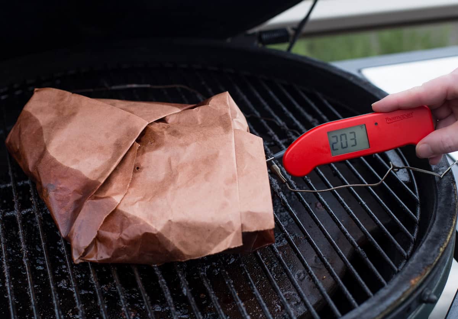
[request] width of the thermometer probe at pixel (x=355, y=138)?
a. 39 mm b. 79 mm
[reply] a
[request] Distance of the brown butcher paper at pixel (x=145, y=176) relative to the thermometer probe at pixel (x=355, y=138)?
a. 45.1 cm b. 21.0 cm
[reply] b
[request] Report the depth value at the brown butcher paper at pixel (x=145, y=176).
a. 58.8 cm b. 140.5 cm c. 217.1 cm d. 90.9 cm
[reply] a
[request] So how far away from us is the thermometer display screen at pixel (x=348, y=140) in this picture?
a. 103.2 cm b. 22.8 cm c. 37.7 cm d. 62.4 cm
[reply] d
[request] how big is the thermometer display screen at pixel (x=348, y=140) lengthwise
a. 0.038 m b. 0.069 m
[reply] a
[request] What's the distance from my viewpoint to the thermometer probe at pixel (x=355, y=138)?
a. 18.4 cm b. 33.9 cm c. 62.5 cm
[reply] c
